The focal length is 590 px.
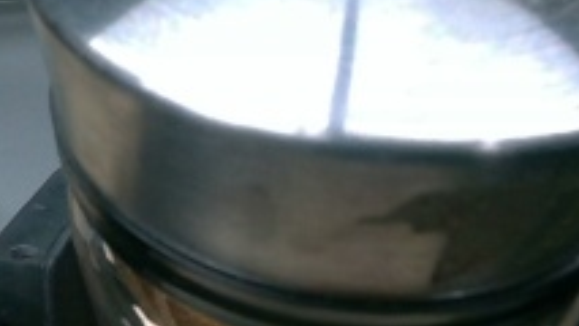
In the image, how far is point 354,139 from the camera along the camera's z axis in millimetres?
41

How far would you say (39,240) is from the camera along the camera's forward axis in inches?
2.78

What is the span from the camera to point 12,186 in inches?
8.43

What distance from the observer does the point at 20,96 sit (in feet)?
0.827

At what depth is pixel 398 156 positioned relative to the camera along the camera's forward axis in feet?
0.136

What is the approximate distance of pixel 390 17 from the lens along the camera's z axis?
1.94 inches

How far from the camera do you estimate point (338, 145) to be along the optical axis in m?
0.041

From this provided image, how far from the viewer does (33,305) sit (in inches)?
2.67
